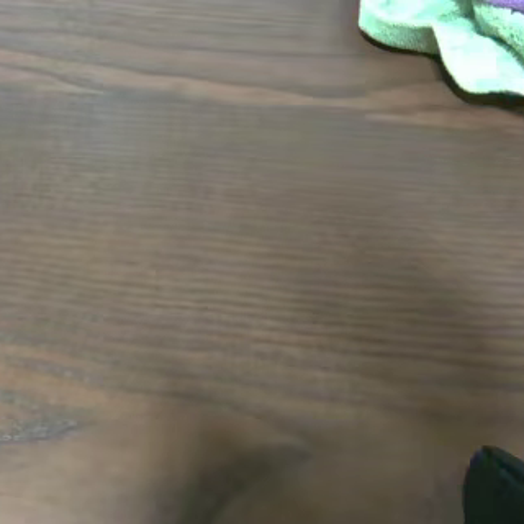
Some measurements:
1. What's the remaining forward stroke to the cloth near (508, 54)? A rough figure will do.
9in
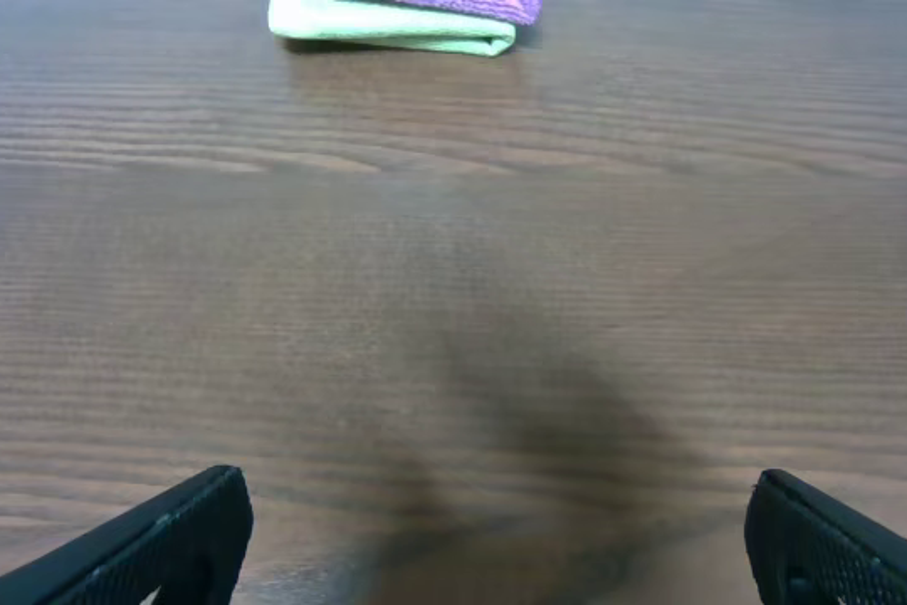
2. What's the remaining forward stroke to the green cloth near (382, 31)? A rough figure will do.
12in
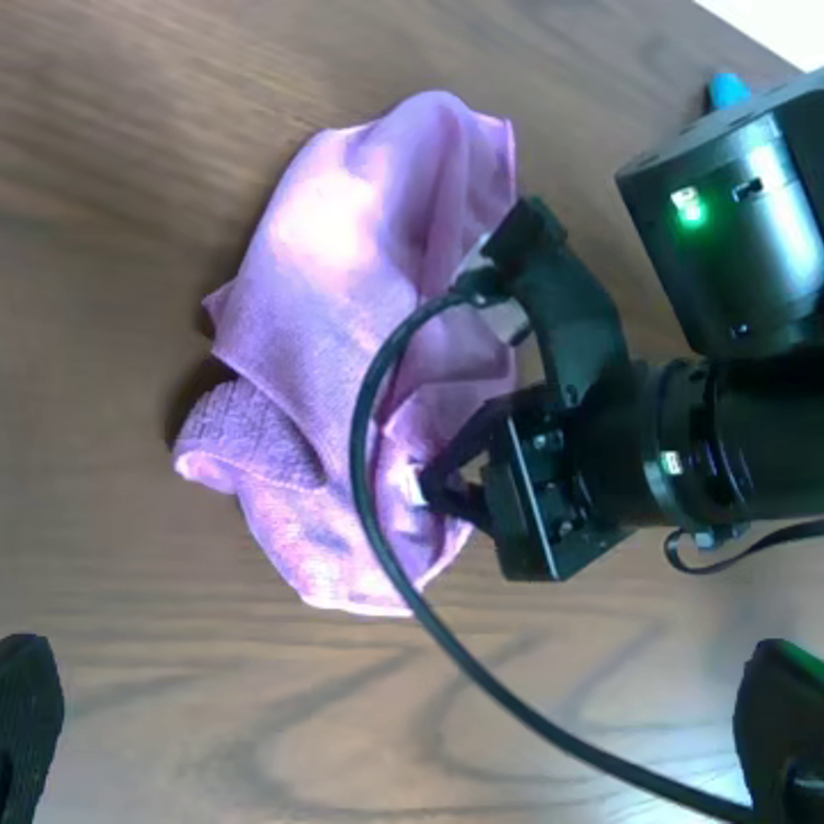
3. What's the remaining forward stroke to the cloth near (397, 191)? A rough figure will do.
13in
